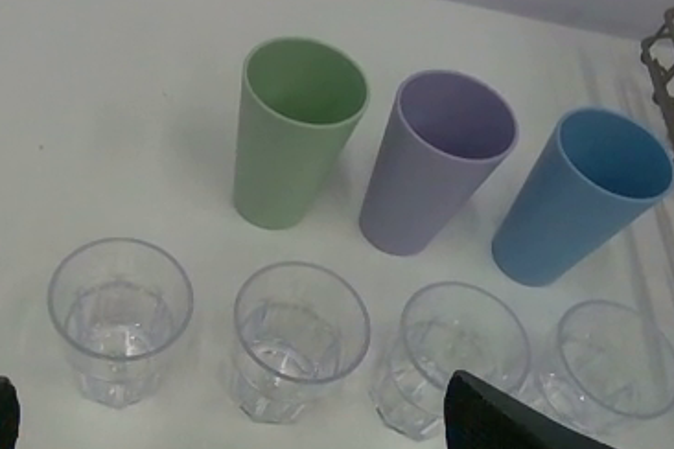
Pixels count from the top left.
**I'd like to know the width of the mint green cup at (302, 102). (Unit: centimetres)**
7.6 centimeters

**How broad is the blue tumbler at (597, 157) in centimetres?**
7.3 centimeters

**Am I right that the lavender tumbler at (450, 129) is wider than 10 centimeters? True or false?**
False

**How much distance separates the camera from the blue tumbler at (597, 157) in centimetres?**
53.9 centimeters

**Whats the length of the mint green cup at (302, 102)
(Unit: centimetres)**
13.9 centimeters

